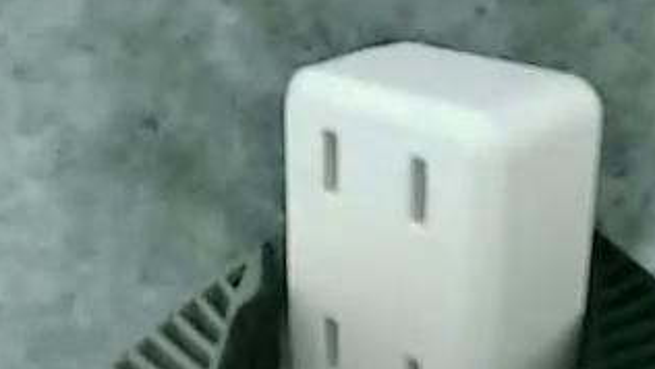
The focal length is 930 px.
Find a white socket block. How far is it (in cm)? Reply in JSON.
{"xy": [442, 166], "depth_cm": 8.8}
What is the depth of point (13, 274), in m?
0.116
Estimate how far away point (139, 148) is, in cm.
11.4
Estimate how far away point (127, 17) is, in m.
0.110
